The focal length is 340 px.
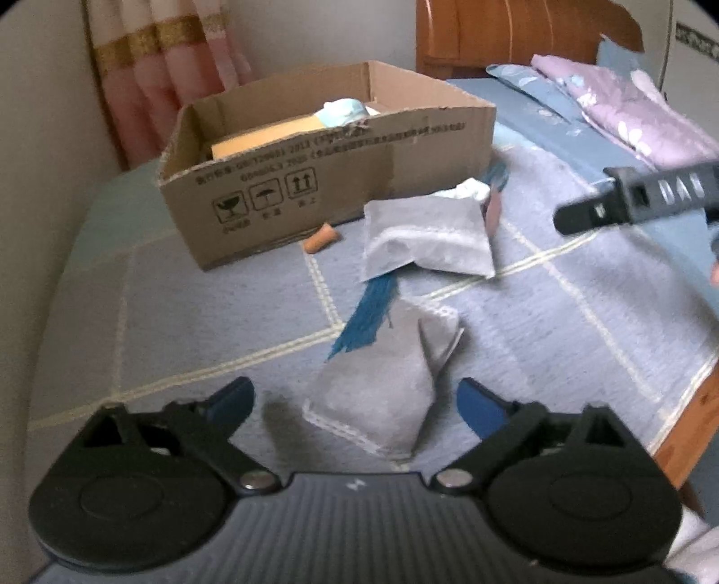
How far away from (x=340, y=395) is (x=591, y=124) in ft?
3.544

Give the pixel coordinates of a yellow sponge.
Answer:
(265, 137)

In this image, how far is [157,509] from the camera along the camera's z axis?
1.79 inches

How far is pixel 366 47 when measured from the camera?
967 millimetres

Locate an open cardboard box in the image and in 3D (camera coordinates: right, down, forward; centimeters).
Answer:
(315, 180), at (-2.8, -8.3, 21.7)

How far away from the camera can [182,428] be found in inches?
3.00

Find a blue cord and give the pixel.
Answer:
(368, 319)

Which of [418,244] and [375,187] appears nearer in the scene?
[418,244]

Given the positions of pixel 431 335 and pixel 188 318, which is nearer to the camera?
pixel 431 335

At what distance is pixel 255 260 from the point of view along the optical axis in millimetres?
238

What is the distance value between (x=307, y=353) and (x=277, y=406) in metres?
0.035

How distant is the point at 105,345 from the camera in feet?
0.643

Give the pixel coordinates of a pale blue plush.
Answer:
[344,112]

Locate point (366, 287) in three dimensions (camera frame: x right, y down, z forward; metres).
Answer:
(0.007, -0.009, 0.216)

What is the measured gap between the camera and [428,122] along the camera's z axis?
0.214 m

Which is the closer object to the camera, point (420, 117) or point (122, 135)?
point (420, 117)

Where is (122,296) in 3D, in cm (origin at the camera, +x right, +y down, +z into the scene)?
(-19.0, -0.5, 22.5)

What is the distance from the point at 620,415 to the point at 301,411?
184mm

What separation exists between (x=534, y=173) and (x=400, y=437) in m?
0.303

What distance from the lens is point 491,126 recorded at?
23.4 cm

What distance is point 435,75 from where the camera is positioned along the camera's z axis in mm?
951
